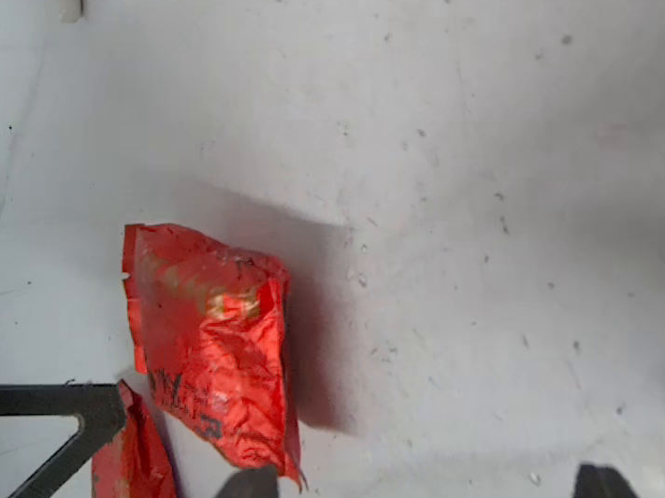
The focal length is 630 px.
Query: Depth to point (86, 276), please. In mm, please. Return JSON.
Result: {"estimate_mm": 363}
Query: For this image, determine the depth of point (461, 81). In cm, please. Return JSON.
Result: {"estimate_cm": 13.1}
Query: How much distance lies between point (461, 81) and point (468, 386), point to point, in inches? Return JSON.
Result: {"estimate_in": 2.5}
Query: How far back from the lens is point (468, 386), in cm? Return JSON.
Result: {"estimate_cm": 14.6}
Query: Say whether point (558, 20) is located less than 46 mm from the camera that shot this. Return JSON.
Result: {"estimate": false}
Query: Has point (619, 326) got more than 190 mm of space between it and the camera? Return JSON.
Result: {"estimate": false}
